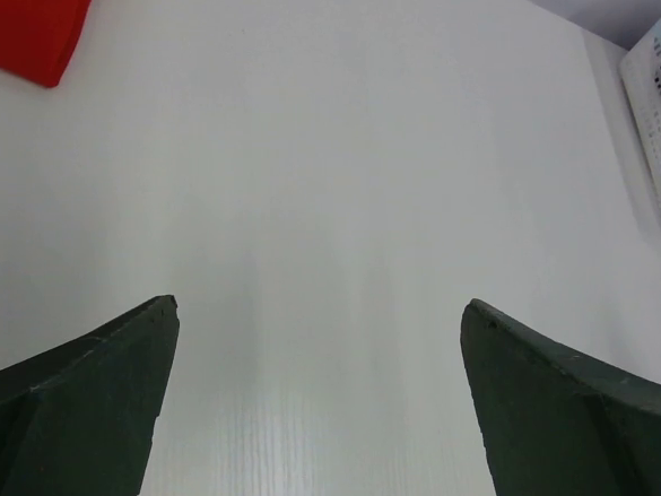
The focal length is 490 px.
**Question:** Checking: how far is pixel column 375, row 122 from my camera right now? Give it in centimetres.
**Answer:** Around 43.0 cm.

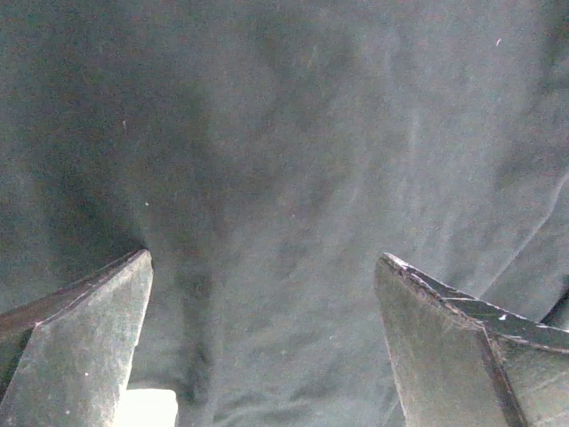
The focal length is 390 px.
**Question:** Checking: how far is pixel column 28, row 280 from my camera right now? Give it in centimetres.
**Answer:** Around 12.7 cm.

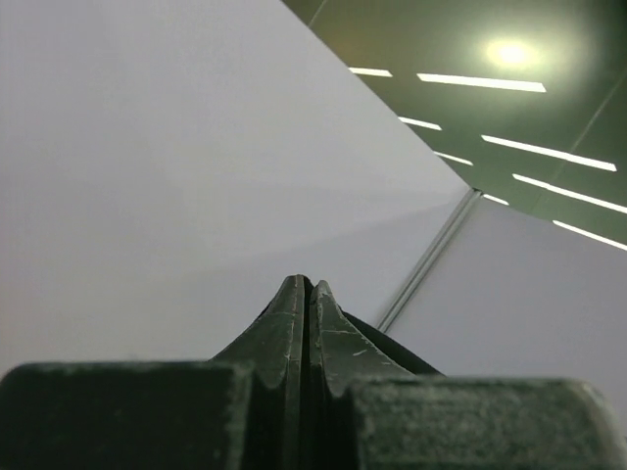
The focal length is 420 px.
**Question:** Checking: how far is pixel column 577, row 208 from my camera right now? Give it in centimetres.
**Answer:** Around 310.3 cm.

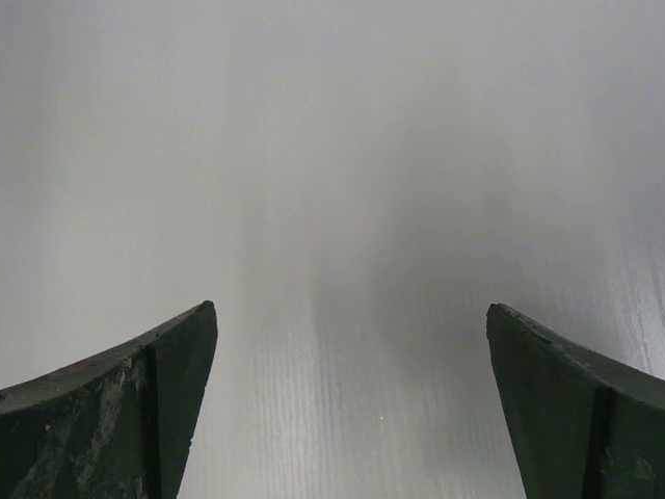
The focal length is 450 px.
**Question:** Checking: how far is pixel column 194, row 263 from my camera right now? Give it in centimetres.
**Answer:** Around 23.5 cm.

